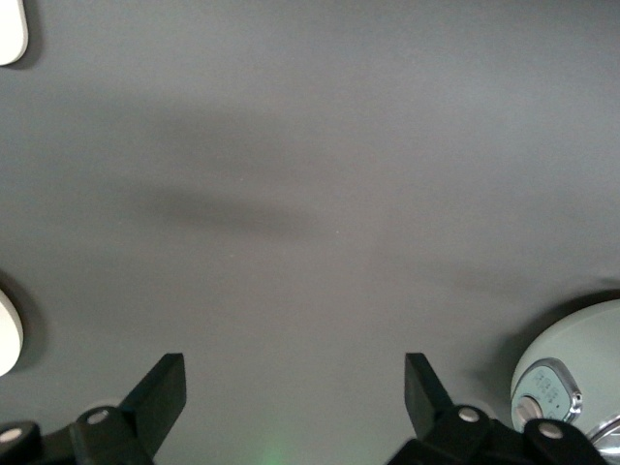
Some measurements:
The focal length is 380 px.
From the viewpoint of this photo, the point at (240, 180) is 15 inches away.
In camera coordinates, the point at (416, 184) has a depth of 15 inches.
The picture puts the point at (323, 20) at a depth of 13 inches.
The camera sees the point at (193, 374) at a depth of 20 inches.
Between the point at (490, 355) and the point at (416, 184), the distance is 10 inches.
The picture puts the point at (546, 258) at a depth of 16 inches.
